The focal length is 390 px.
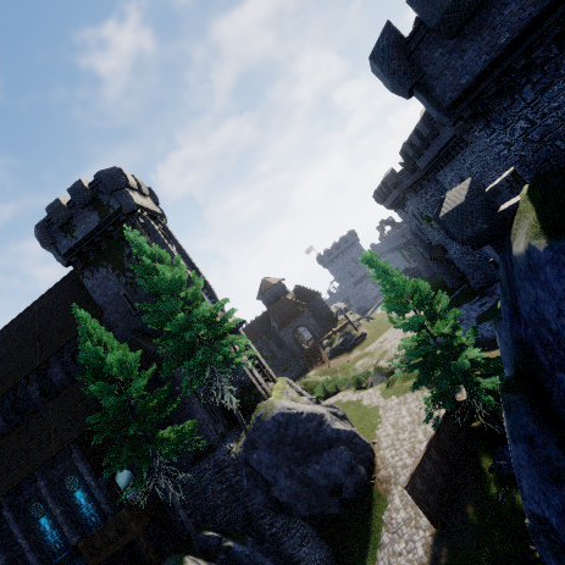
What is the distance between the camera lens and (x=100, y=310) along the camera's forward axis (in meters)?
27.4

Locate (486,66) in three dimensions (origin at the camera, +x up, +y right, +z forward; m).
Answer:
(6.36, 5.89, 11.46)

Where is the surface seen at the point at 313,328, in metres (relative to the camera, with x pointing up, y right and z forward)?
(-7.24, 4.58, 65.31)

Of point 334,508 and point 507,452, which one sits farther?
point 334,508

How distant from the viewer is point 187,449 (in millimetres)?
21951

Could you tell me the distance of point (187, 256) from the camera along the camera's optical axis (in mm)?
31688

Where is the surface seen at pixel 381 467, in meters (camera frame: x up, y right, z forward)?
(-10.11, 5.29, 23.13)

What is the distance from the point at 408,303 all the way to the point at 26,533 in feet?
90.1

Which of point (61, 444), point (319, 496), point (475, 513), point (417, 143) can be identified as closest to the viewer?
point (475, 513)

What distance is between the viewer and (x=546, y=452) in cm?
1260

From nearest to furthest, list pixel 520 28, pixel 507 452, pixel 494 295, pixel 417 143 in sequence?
pixel 520 28
pixel 507 452
pixel 417 143
pixel 494 295

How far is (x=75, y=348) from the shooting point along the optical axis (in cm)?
2783

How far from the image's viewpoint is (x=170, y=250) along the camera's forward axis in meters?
28.3

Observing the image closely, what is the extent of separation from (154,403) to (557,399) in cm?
1770

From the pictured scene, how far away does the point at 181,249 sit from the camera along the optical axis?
104 feet

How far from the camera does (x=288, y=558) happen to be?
21.7 metres

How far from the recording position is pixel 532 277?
38.5 feet

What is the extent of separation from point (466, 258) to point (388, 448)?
30081mm

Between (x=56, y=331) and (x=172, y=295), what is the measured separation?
13.3 metres

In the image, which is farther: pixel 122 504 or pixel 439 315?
pixel 122 504

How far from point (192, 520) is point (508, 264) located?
21.5 metres

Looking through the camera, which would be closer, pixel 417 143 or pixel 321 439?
pixel 321 439

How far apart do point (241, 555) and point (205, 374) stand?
29.2ft
